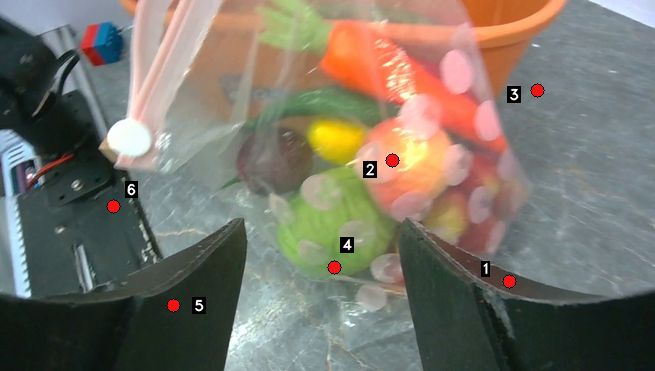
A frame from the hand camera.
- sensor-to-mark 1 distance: 8 centimetres
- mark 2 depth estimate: 20 centimetres
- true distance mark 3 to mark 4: 36 centimetres
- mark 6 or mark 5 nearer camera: mark 5
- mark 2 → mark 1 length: 13 centimetres
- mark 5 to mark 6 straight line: 36 centimetres
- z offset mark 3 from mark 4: 17 centimetres
